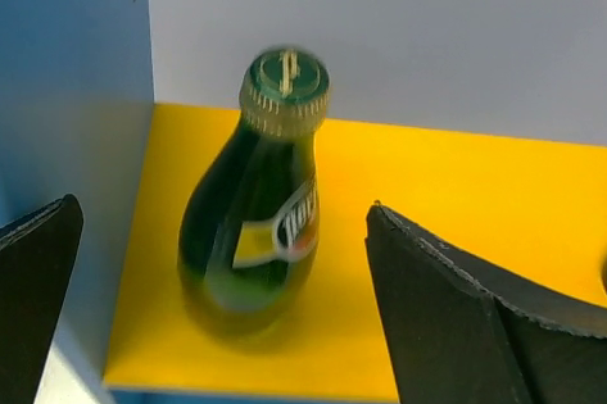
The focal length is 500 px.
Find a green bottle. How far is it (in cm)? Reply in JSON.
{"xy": [248, 240], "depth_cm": 19.8}
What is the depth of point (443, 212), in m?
0.344
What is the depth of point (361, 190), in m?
0.348
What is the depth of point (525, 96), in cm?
55.9
